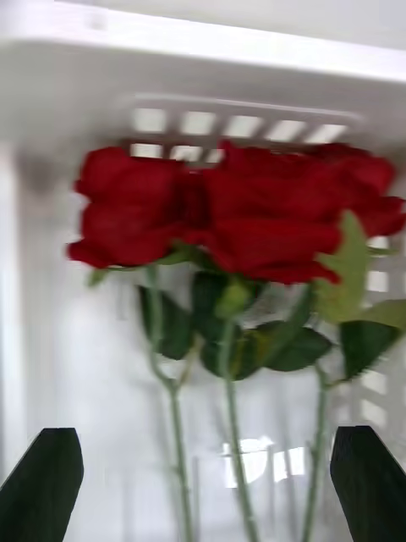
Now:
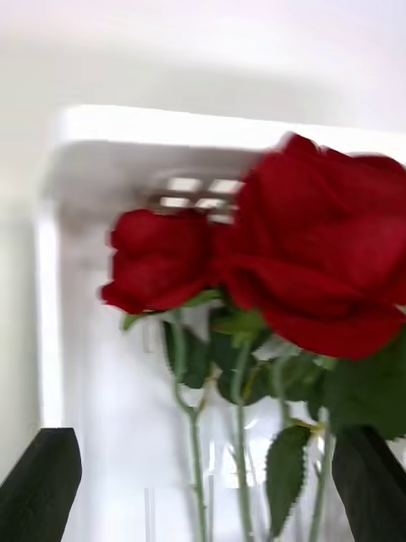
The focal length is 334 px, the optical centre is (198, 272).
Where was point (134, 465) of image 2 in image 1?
[109, 446]
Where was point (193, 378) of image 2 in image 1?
[172, 347]
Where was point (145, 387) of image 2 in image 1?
[120, 359]
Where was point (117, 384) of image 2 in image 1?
[87, 356]
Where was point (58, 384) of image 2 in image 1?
[15, 350]
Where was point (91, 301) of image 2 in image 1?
[57, 263]
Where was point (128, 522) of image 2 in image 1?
[103, 510]
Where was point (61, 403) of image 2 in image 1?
[19, 372]
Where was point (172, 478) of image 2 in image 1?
[152, 461]
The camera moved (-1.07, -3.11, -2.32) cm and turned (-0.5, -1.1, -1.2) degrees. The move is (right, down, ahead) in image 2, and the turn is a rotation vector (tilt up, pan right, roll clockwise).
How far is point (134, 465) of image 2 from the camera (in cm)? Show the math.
In image 1: (109, 446)
Lens distortion: small
Without the rotation = (109, 446) rotated by (0.5, 1.1, 1.2) degrees = (113, 440)
Parallax in y = 440 - 465 = -25 px
Pixels from centre = 440 - 272 = 168 px
Depth = (focal length * move down - pixels from centre * move ahead) / parallax = (334 * (-3.11) - 168 * (-2.32)) / (-25) = (-1038.74 - (-389.76)) / (-25) = -648.98 / (-25) = 26.0 cm
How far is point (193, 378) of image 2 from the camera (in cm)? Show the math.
In image 1: (172, 347)
Lens distortion: small
Without the rotation = (172, 347) rotated by (0.5, 1.1, 1.2) degrees = (177, 343)
Parallax in y = 343 - 378 = -35 px
Pixels from centre = 343 - 272 = 71 px
Depth = (focal length * move down - pixels from centre * move ahead) / parallax = (334 * (-3.11) - 71 * (-2.32)) / (-35) = (-1038.74 - (-164.72)) / (-35) = -874.02 / (-35) = 25.0 cm
